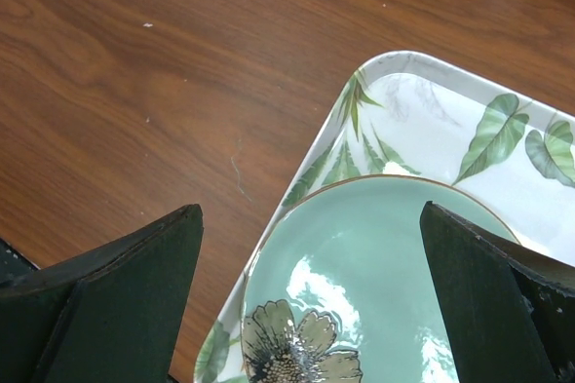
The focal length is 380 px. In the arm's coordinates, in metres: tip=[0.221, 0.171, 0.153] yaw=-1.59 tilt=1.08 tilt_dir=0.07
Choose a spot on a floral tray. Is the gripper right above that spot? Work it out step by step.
Floral tray: pixel (410, 114)
Going straight down, the gripper lands at: (340, 224)
Gap right in the image ≈ 0.052 m
Gap up in the image ≈ 0.081 m
Image right, in the arm's axes = (cos(yaw), sin(yaw)) = (cos(-1.59), sin(-1.59)) = (-0.019, -1.000)
Image up, in the arm's axes = (-sin(yaw), cos(yaw)) = (1.000, -0.019)
Move = gap right × image right + gap up × image up = 0.052 × (-0.019, -1.000) + 0.081 × (1.000, -0.019) = (0.080, -0.054) m
Target = tip + move = (0.221, 0.171) + (0.080, -0.054) = (0.301, 0.117) m
Length of the move = √(0.080² + (-0.054)²) = 0.097 m
Lined up (within 0.02 m)? 0.097 ≥ 0.02, so no
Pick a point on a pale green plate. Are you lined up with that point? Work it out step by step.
Pale green plate: pixel (341, 314)
Going straight down, the gripper lands at: (340, 224)
Gap right in the image ≈ -0.001 m
Gap up in the image ≈ -0.062 m
Image right, in the arm's axes = (cos(yaw), sin(yaw)) = (cos(-1.59), sin(-1.59)) = (-0.019, -1.000)
Image up, in the arm's axes = (-sin(yaw), cos(yaw)) = (1.000, -0.019)
Move = gap right × image right + gap up × image up = -0.001 × (-0.019, -1.000) + (-0.062) × (1.000, -0.019) = (-0.062, 0.002) m
Target = tip + move = (0.221, 0.171) + (-0.062, 0.002) = (0.159, 0.173) m
Length of the move = √((-0.062)² + 0.002²) = 0.062 m
Lined up (within 0.02 m)? 0.062 ≥ 0.02, so no
